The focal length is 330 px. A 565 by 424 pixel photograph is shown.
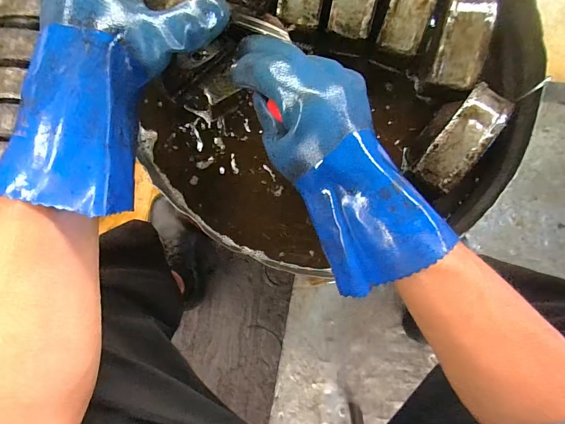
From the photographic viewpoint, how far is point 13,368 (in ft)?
0.662

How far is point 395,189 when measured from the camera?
0.243m

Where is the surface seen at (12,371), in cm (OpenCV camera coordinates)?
(-16.5, 9.8, 20.1)

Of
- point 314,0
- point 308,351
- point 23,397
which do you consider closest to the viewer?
point 23,397

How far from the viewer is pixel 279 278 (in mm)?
797

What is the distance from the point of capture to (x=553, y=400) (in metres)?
0.210

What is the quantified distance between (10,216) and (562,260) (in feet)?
3.802

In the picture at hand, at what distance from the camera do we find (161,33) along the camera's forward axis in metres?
0.235

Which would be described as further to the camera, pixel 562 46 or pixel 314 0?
pixel 562 46

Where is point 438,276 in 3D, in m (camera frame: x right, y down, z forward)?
(0.113, 0.047, 0.240)

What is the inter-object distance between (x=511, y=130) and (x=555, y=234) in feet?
2.051

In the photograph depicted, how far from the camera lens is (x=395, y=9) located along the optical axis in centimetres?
46.0

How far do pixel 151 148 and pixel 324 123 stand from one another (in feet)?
1.125

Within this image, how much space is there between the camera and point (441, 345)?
0.253 m

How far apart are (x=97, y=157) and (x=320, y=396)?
2.561ft

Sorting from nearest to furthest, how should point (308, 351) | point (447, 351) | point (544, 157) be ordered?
1. point (447, 351)
2. point (308, 351)
3. point (544, 157)

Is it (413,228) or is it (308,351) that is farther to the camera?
(308,351)

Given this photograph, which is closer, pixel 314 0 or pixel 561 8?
pixel 314 0

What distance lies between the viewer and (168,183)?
495mm

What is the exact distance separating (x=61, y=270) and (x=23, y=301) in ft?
0.089

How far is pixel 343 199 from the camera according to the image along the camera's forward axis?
253mm

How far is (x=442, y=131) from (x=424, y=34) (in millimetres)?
148

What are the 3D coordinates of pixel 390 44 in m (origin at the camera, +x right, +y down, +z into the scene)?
(0.154, -0.238, 0.477)
